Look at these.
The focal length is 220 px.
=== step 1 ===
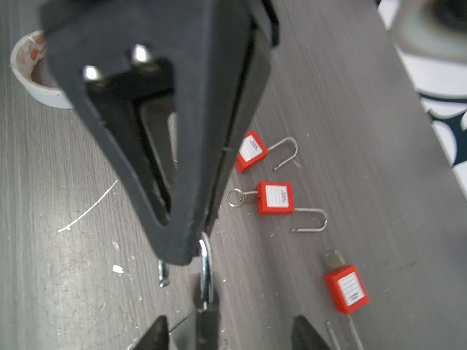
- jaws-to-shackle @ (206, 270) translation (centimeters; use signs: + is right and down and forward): [-0.9, -2.8, 0.2]
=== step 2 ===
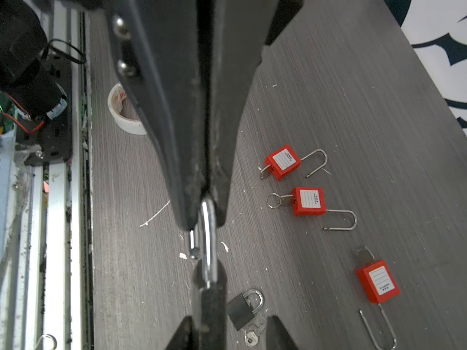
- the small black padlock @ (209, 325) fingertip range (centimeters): 2.7
